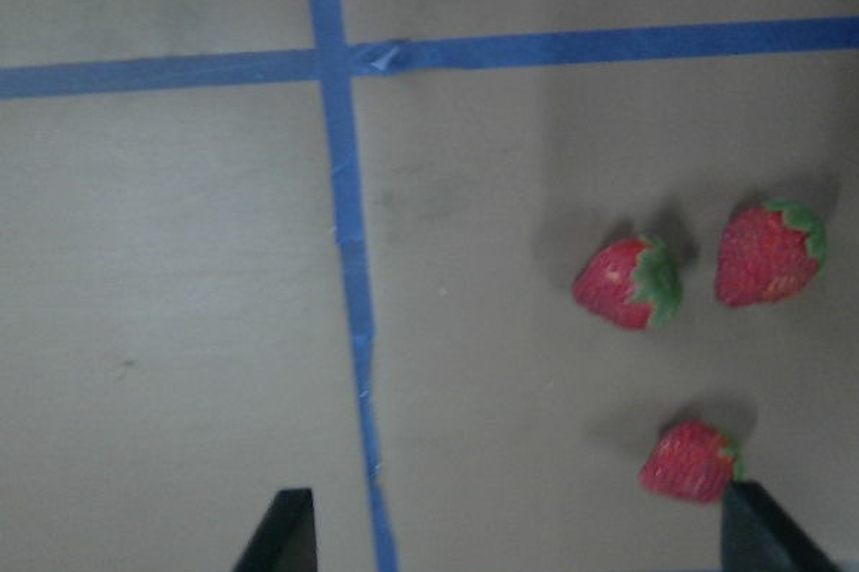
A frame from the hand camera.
Q: How far does the hand have to reach forward to get level with the strawberry seen at (773, 242)?
A: 5.6 cm.
Q: Left or right: which way must the jaws travel to line up with the strawberry seen at (773, 242)?
A: Right.
Q: Homework: given the wrist camera view, must the robot's hand move up or down to point directly at the strawberry seen at (773, 242)?
A: Up.
